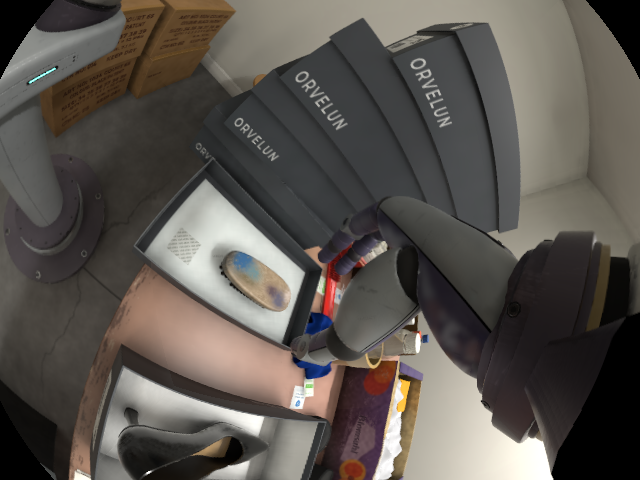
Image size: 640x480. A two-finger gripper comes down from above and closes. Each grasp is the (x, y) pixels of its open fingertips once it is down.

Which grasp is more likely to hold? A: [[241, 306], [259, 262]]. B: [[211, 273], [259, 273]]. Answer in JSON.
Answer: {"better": "A", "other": "finger_hits_object"}

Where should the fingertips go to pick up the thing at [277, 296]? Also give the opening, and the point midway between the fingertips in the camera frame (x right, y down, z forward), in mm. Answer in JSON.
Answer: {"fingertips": [[240, 309], [261, 260]], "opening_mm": 88, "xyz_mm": [-103, 66, 309]}

